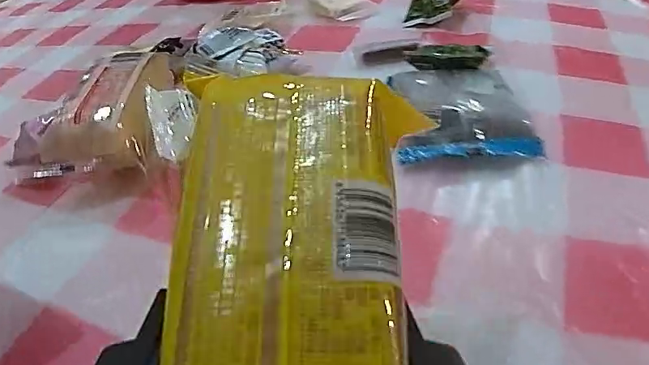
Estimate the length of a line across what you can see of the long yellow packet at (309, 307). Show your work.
True size ≈ 4.4 cm
Edge pixels: (168, 294), (403, 316)
Size in the image = √((403 − 168)² + (316 − 294)²) = 236 px
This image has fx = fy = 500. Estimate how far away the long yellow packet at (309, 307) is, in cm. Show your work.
Depth = focal length × true size / size in the image = 500 × 4.4 / 236 = 9.3 cm
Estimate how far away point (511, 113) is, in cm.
25.3
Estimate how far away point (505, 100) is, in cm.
26.3
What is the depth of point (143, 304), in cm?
21.1
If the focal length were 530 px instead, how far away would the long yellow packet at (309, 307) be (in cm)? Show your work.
Depth = focal length × true size / size in the image = 530 × 4.4 / 236 = 9.9 cm
